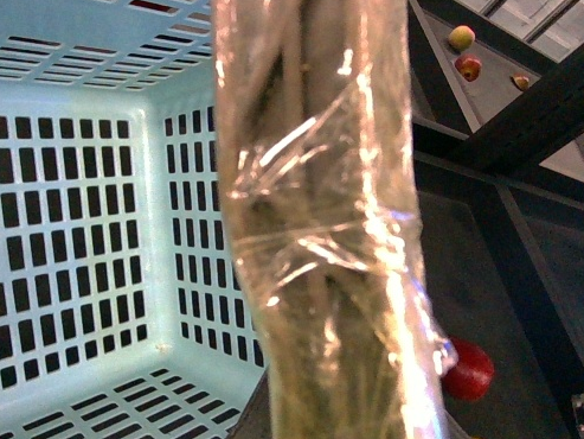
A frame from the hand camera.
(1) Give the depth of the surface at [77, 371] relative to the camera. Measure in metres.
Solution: around 0.313 m
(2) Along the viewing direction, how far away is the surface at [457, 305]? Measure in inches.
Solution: around 31.2 in
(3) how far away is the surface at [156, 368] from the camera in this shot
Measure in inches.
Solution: around 13.4 in
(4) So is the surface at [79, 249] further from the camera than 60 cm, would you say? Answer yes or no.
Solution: no
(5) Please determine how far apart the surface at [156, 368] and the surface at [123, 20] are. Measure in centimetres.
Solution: around 23.8 cm
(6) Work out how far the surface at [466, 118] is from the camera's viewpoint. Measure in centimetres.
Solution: around 110.8 cm
